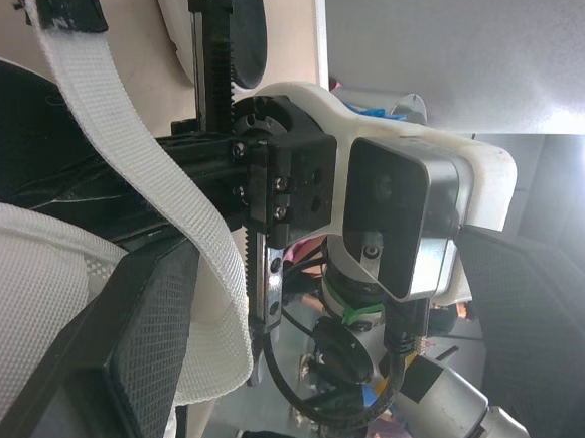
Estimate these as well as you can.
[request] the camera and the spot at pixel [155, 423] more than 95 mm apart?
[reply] No.
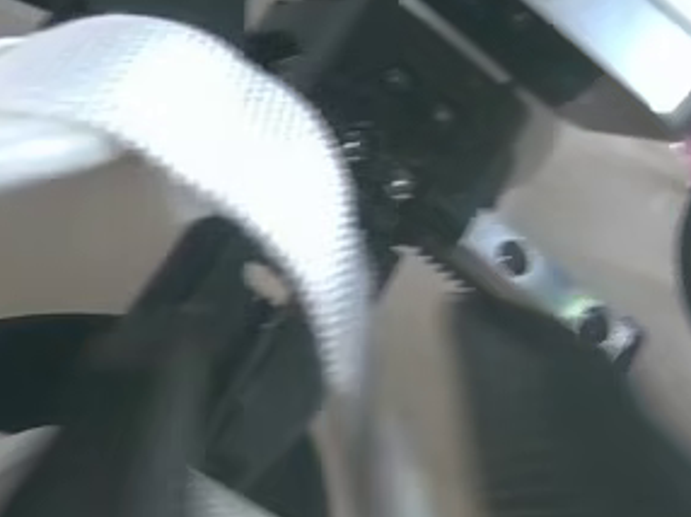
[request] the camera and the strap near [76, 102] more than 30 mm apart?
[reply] Yes.
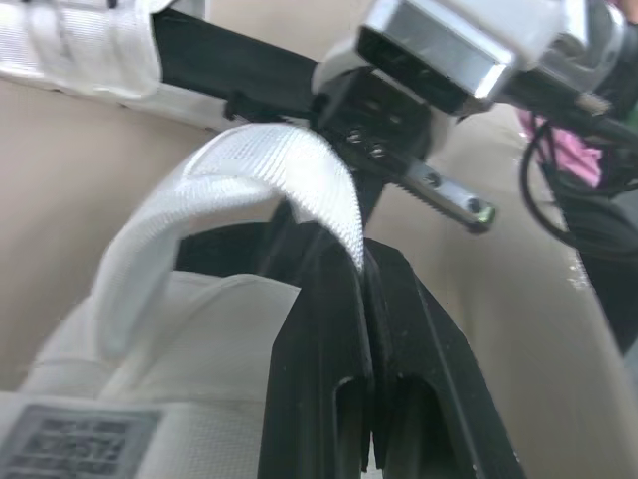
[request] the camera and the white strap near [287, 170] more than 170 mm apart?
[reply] No.
